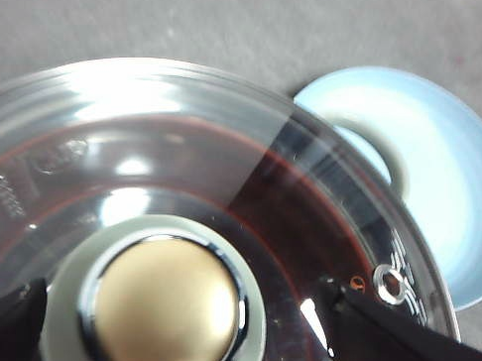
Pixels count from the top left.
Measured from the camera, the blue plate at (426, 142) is 372 millimetres away.
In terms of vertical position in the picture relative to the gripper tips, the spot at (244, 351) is further down.
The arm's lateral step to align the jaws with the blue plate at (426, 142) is 200 millimetres to the right.
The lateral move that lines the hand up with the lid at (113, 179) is 35 millimetres to the left.
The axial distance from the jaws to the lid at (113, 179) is 107 millimetres.
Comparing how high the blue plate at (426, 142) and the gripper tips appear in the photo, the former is higher.
